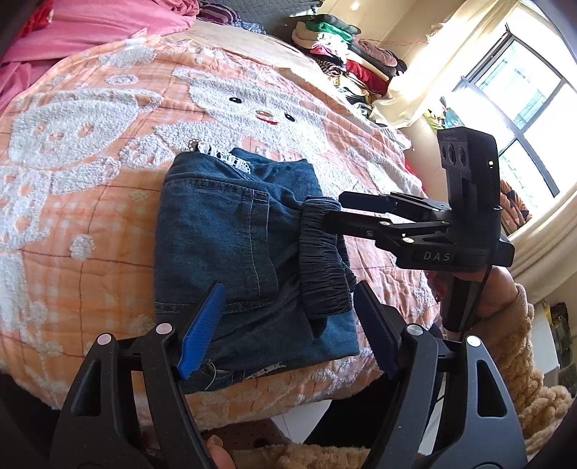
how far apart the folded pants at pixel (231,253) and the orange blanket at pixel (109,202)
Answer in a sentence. The orange blanket at pixel (109,202) lies at a distance from the folded pants at pixel (231,253) of about 129 mm.
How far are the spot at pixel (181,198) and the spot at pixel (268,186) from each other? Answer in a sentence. Going straight from the spot at pixel (181,198) to the spot at pixel (268,186) covers 72 mm.
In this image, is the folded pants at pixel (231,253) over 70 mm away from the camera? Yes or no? Yes
